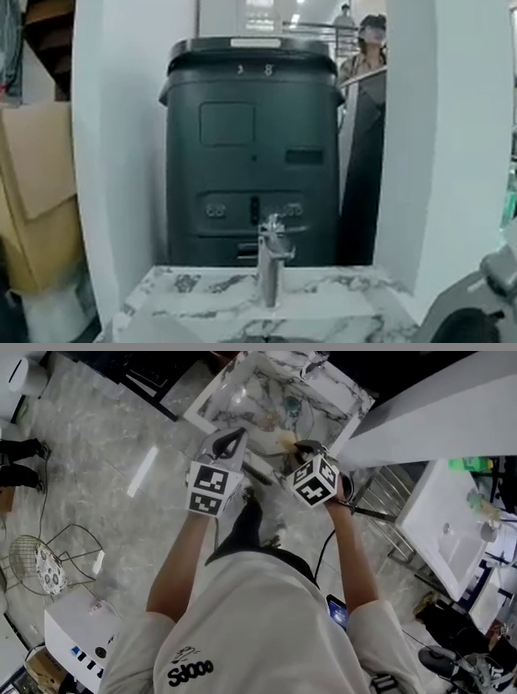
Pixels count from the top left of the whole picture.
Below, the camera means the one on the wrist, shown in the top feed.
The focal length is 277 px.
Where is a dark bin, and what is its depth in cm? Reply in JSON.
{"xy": [250, 154], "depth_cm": 79.1}
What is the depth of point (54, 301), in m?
0.875
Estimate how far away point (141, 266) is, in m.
0.933
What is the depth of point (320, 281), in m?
0.513
